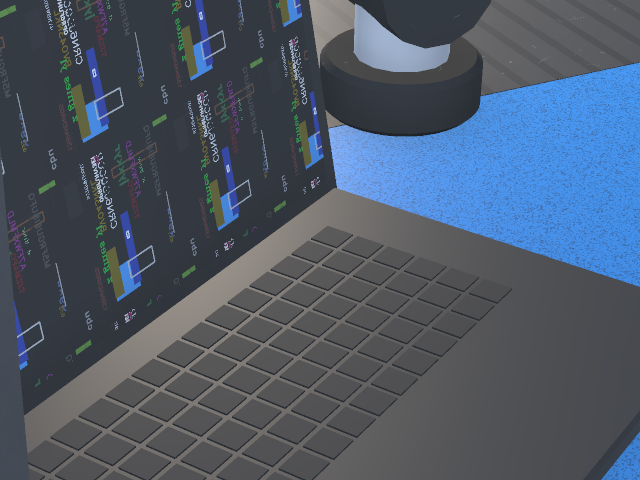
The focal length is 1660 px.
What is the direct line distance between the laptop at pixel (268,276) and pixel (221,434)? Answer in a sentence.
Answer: Pixel (221,434) lies at a distance from the laptop at pixel (268,276) of about 5.3 inches.
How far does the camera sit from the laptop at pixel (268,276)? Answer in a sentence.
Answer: Measured from the camera, the laptop at pixel (268,276) is 33.3 inches away.
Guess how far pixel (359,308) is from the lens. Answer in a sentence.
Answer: The picture puts pixel (359,308) at a depth of 32.3 inches.
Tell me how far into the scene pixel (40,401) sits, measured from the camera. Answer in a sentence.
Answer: Along the camera's viewing axis, pixel (40,401) is 29.5 inches out.
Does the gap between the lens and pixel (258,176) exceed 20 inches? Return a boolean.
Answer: true
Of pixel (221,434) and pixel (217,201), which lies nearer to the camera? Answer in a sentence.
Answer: Between pixel (217,201) and pixel (221,434), the nearer to the camera turns out to be pixel (221,434).
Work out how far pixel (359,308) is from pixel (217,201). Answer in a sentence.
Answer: The Euclidean distance from pixel (359,308) to pixel (217,201) measures 3.6 inches.
